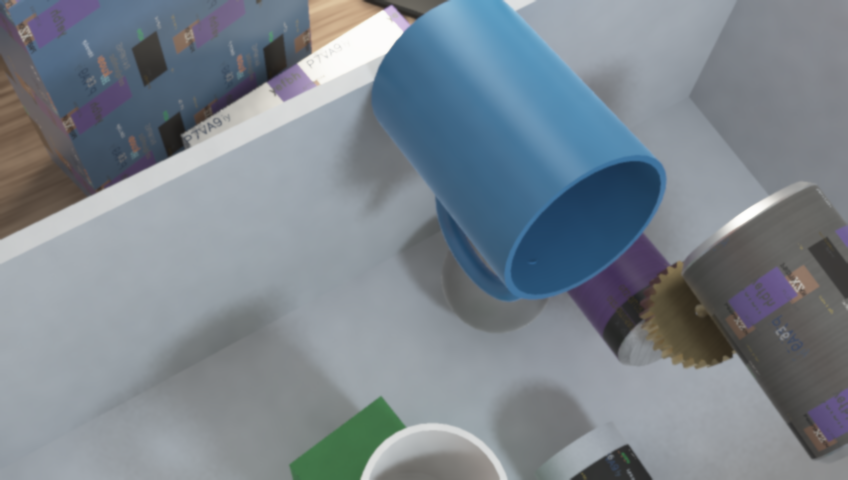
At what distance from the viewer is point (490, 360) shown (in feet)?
2.211

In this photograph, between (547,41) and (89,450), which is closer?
(547,41)

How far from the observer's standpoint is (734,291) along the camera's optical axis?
490mm

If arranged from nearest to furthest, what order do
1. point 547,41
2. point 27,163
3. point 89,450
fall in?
point 547,41, point 89,450, point 27,163

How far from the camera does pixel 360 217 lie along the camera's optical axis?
2.029 feet

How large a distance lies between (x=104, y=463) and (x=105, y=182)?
0.544ft

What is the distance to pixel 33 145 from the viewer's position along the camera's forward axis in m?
0.722

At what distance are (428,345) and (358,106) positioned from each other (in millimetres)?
211

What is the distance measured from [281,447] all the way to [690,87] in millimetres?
359

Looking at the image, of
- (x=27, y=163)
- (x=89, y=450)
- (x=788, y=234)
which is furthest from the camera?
(x=27, y=163)

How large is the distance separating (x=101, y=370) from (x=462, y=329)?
0.215 metres

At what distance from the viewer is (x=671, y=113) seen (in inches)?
29.65

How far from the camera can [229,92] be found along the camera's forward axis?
0.702 meters

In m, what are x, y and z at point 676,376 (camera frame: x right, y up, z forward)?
(0.154, -0.083, 0.675)

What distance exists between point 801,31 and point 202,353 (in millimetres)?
391

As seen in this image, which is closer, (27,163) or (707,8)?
(707,8)

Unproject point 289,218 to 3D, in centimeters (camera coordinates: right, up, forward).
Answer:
(-6.9, 1.1, 56.8)

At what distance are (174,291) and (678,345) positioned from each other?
0.253 m

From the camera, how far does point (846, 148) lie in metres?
0.637

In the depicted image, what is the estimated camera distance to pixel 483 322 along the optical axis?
2.104 feet

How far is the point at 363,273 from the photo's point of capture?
2.275 feet

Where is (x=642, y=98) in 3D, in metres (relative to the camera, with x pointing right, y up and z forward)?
(0.140, 0.091, 0.712)

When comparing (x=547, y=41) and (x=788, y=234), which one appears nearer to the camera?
(x=788, y=234)
